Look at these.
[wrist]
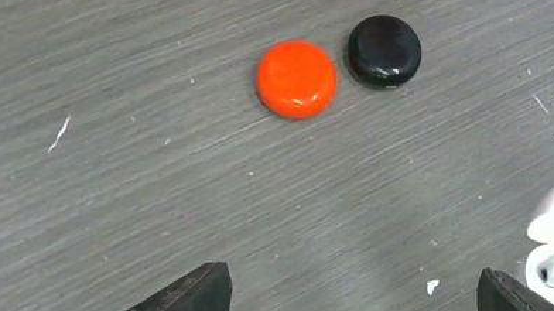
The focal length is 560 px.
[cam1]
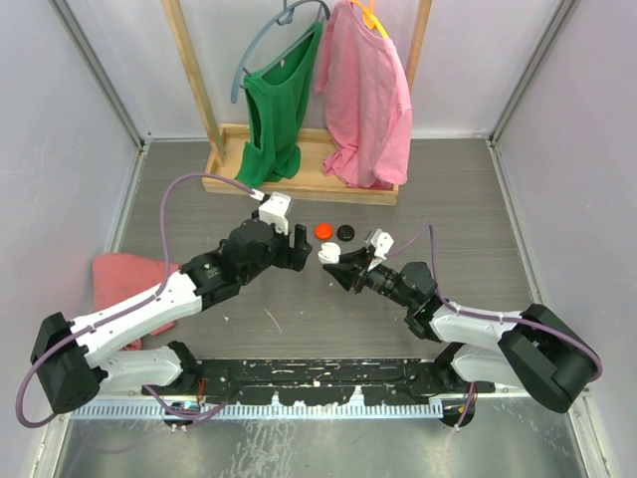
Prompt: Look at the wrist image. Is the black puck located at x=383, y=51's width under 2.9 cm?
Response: No.

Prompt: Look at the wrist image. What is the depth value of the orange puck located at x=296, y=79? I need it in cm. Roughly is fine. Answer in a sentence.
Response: The estimated depth of the orange puck located at x=296, y=79 from the camera is 34 cm.

